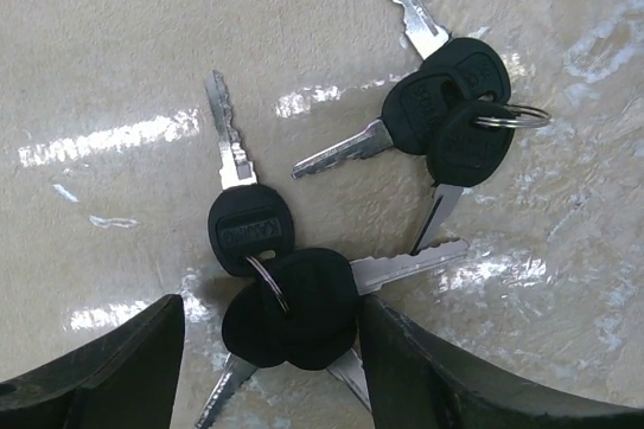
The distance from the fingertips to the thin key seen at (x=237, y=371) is 1.3 in.
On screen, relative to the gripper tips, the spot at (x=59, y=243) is higher.
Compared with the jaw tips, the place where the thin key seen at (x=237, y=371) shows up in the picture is lower.
